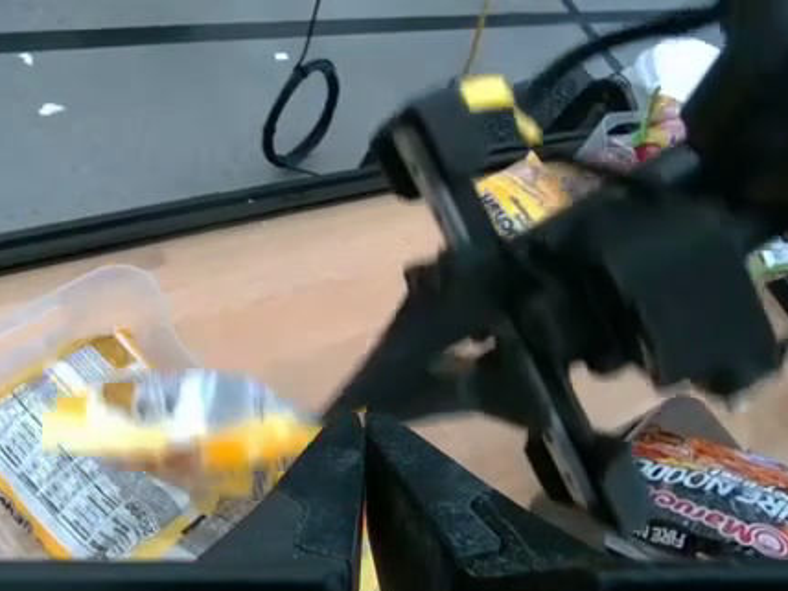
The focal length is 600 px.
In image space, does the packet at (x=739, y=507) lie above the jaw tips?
no
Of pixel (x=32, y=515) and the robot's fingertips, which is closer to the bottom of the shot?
pixel (x=32, y=515)
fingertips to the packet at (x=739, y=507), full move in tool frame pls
right 238 millimeters, down 155 millimeters, forward 194 millimeters
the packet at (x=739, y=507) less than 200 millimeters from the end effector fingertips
no
